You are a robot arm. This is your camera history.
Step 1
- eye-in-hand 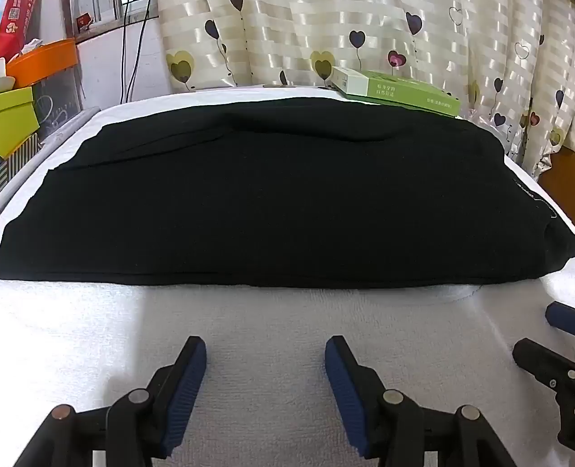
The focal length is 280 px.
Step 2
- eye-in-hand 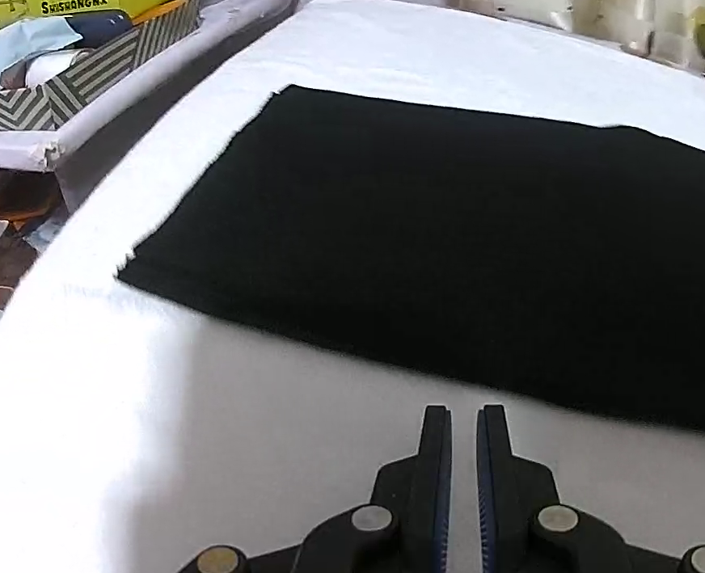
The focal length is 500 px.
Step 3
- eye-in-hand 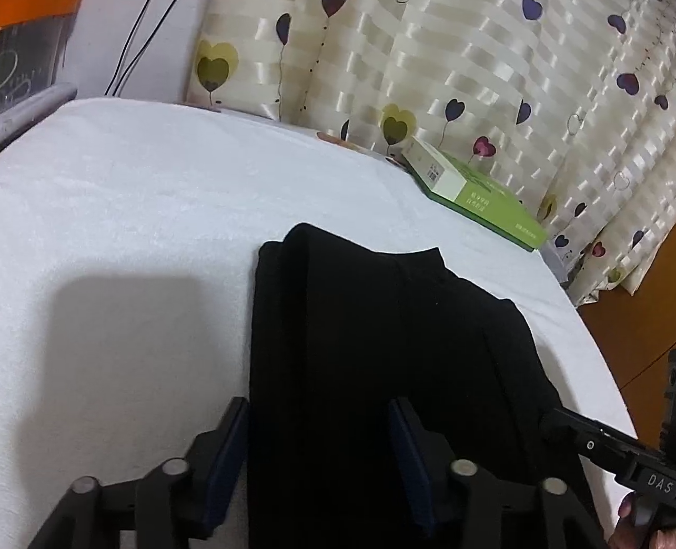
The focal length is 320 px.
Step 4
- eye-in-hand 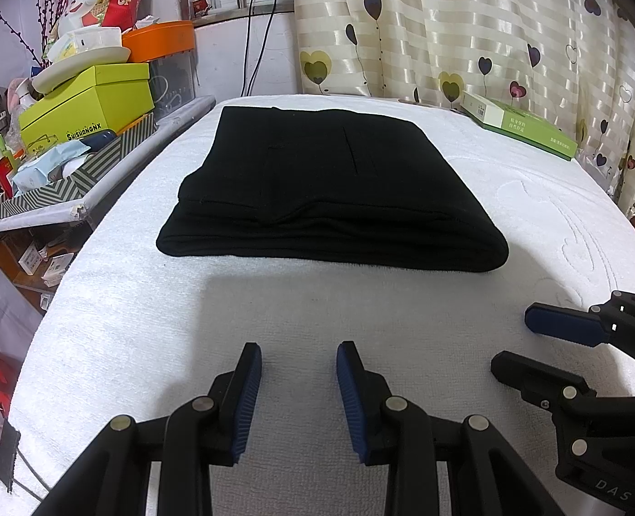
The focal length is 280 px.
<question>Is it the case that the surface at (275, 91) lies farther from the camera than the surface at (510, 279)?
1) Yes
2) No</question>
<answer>1)</answer>
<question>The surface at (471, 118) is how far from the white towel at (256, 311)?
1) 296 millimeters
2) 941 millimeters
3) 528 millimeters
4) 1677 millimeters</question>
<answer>3)</answer>
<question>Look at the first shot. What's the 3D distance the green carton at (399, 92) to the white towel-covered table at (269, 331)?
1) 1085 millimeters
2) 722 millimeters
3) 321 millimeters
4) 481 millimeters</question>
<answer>4)</answer>
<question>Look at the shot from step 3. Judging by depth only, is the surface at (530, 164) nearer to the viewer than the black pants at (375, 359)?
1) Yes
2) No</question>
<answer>2)</answer>
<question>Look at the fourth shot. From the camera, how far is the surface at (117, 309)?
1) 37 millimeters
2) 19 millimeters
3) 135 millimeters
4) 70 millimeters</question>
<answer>3)</answer>
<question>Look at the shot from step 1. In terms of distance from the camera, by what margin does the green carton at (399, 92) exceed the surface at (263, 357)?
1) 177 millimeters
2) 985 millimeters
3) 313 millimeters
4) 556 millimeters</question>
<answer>3)</answer>
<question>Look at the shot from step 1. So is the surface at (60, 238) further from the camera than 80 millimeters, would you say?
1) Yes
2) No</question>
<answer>1)</answer>
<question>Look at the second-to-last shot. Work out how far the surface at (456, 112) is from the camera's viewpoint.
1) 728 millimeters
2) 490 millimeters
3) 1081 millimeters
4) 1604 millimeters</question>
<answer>2)</answer>
